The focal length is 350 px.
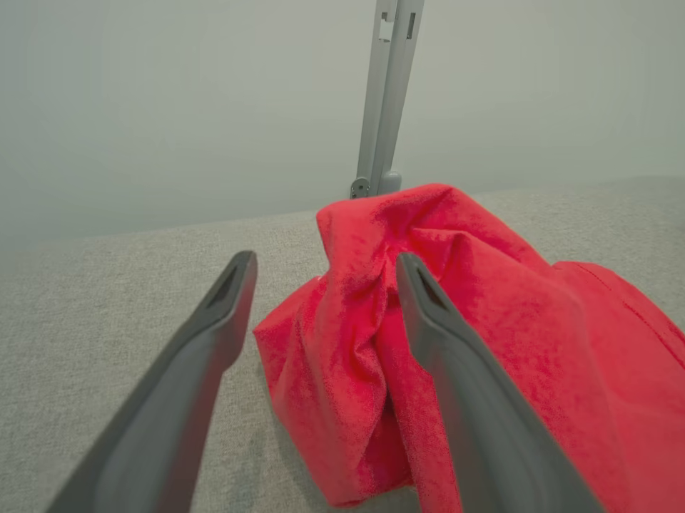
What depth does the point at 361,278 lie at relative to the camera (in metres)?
0.129

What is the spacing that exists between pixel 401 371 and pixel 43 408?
19.0 cm

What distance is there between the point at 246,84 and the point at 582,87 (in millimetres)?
604

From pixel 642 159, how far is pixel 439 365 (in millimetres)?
1019

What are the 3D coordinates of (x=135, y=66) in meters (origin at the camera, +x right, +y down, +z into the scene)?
(-0.275, -0.253, 0.425)

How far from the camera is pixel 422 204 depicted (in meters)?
0.147

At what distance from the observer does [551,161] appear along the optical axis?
0.749 m

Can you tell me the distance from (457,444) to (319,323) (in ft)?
0.213

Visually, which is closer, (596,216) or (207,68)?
(596,216)

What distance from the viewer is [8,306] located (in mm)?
216

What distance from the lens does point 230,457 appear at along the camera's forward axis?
0.545 ft

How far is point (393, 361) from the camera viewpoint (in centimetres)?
12.8

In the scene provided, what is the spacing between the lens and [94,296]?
0.232 metres

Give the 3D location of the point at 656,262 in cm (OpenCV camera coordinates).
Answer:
(28.4, 0.5, 33.1)

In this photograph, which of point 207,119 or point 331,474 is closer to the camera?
point 331,474

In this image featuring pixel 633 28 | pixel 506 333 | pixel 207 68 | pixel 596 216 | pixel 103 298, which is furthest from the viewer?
pixel 633 28

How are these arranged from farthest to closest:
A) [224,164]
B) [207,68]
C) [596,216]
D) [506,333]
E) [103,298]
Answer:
1. [224,164]
2. [207,68]
3. [596,216]
4. [103,298]
5. [506,333]

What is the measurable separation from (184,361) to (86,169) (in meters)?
0.575

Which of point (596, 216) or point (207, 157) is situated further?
point (207, 157)

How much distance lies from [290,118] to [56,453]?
494 mm

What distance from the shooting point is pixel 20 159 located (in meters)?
0.451

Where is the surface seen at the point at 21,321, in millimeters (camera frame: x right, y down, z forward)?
(-213, 44, 208)

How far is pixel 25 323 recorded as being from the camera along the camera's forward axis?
0.207 m
